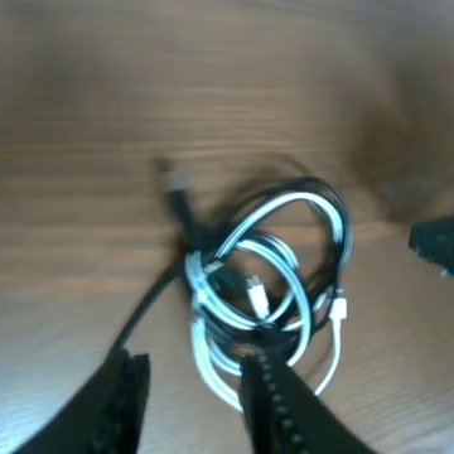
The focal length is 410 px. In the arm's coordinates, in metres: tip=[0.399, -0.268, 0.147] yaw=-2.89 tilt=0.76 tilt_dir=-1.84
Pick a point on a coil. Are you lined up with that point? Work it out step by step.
Coil: at (270, 273)
Spot straight below the gripper: (78, 331)
Error right in the image ≈ 0.128 m
Error up in the image ≈ 0.038 m
Image right, in the arm's axes = (cos(yaw), sin(yaw)) = (cos(-2.89), sin(-2.89)) = (-0.969, -0.249)
Image up, in the arm's axes = (-sin(yaw), cos(yaw)) = (0.249, -0.969)
Move = error right × image right + error up × image up = 0.128 × (-0.969, -0.249) + 0.038 × (0.249, -0.969) = (-0.115, -0.069) m
Goal = tip + move = (0.399, -0.268) + (-0.115, -0.069) = (0.284, -0.337) m
Distance to move = √((-0.115)² + (-0.069)²) = 0.134 m
Lined up (within 0.02 m)? 0.134 ≥ 0.02, so no
